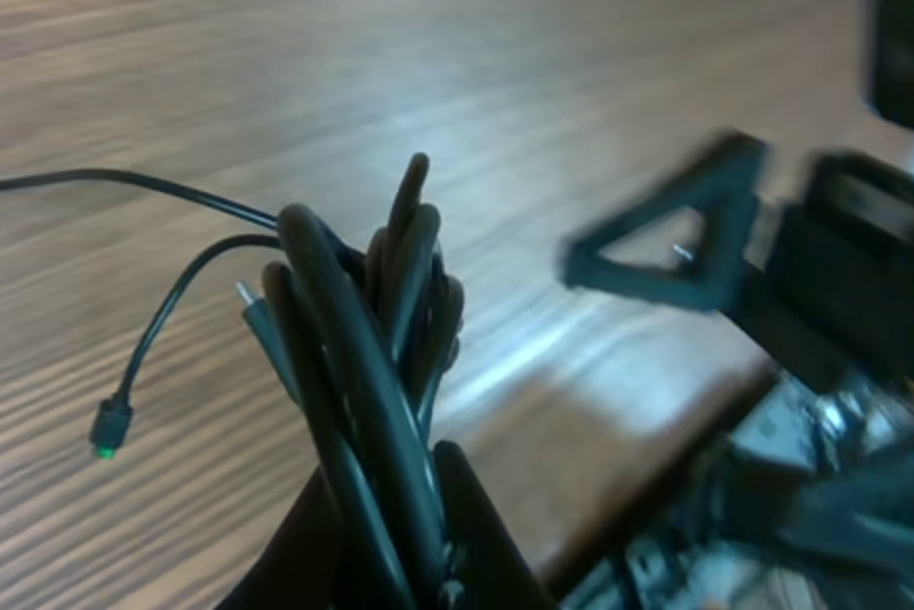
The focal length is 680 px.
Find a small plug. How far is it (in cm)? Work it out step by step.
Location: (113, 418)
Opposite edges: (101, 455), (119, 400)
Apparent size = sqrt((119 - 101)^2 + (455 - 400)^2) = 58 px
True size: about 2.2 cm
Depth = focal length * true size / apparent size = 680 * 2.2 / 58 = 25.8 cm
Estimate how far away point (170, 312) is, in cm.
27.4
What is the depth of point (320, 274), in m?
0.076
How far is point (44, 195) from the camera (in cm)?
25.3
